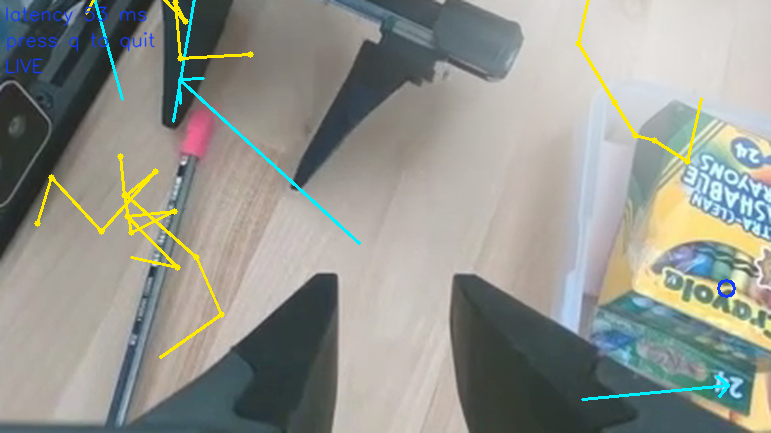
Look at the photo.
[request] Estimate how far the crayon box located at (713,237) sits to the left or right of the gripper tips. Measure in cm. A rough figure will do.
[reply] 14 cm to the right, roughly.
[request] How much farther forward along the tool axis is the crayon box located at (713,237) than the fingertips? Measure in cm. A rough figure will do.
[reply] Around 13 cm forward.
